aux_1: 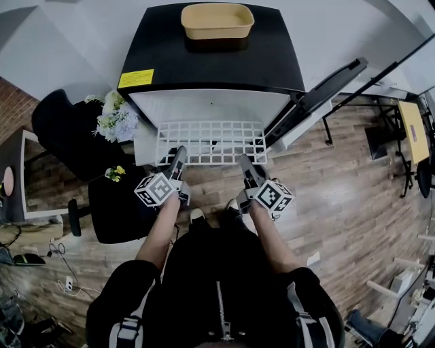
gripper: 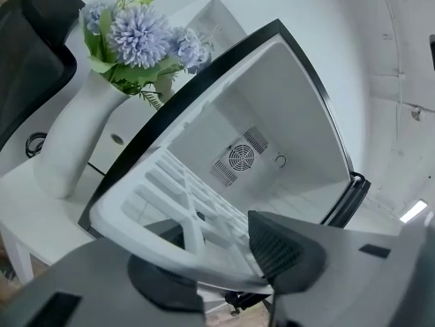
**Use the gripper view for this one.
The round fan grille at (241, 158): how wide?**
7.9 centimeters

